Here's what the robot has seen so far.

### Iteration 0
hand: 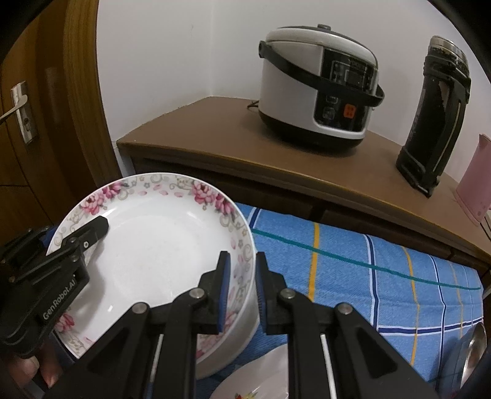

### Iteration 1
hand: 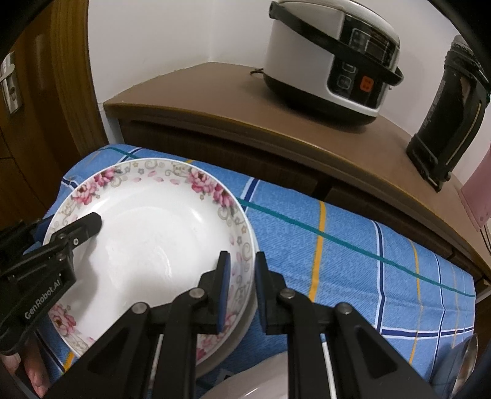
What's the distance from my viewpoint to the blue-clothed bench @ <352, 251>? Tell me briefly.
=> It's 15.7 centimetres away.
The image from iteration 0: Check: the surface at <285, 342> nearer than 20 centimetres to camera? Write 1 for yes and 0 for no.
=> 1
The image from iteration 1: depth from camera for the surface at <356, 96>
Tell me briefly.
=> I'd estimate 17.4 centimetres.
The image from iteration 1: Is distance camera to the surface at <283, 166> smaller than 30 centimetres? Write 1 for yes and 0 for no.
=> 1
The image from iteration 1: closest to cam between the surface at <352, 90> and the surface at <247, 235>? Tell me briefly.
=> Closer: the surface at <247, 235>
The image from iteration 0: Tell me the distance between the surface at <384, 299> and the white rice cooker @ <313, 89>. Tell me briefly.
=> That's roughly 27.2 centimetres.
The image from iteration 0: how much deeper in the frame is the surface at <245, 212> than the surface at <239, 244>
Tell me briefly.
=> Looks like 10.3 centimetres.
